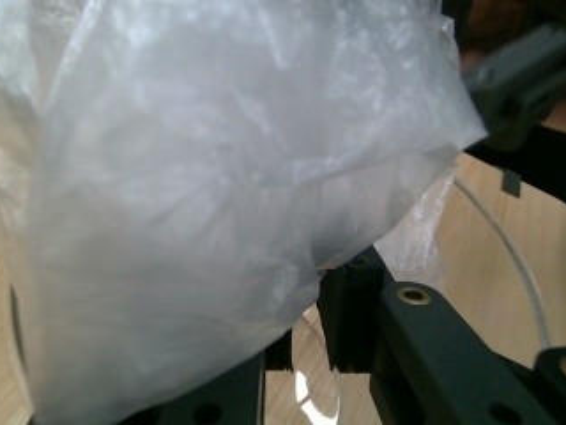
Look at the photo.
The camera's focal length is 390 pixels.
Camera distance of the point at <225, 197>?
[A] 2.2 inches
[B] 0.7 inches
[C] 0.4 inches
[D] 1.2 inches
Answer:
A
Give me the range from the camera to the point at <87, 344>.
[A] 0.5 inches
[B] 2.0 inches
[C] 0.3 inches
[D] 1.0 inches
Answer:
B
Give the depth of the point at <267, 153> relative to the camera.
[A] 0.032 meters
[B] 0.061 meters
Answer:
B
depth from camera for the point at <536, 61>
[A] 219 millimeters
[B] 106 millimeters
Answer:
B
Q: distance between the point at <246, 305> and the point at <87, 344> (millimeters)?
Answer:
23 millimeters
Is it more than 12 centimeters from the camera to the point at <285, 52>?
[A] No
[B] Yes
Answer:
A
